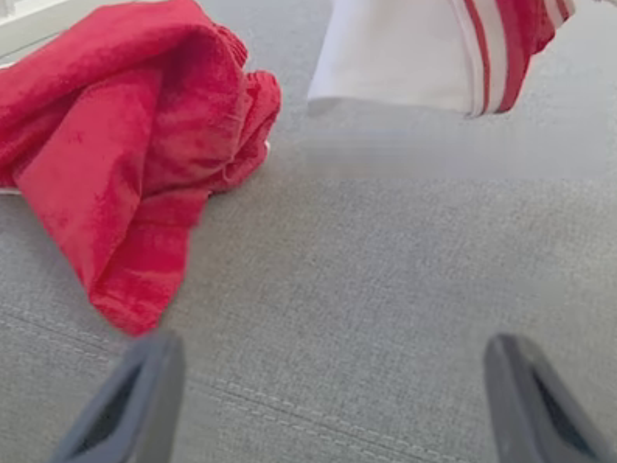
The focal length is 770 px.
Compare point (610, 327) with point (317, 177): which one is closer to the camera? point (610, 327)
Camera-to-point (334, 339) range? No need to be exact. 34cm
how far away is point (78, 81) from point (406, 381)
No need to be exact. 20cm
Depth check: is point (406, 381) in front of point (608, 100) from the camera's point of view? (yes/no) yes
